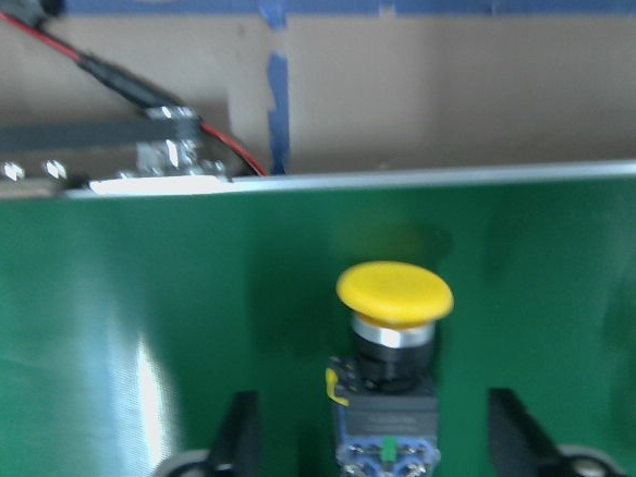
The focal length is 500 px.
What left-right shift would put the TCP in line with the yellow-capped button located at column 396, row 294? Tell me briefly.
11 mm right or so.
Gripper-frame vertical error to the yellow-capped button located at column 396, row 294? Tell me briefly.
32 mm up in the tool frame.
Measured only along the gripper's pointing direction, how far away from the fingertips is the yellow-capped button located at column 396, row 294? Tell me briefly.
Something like 23 mm.
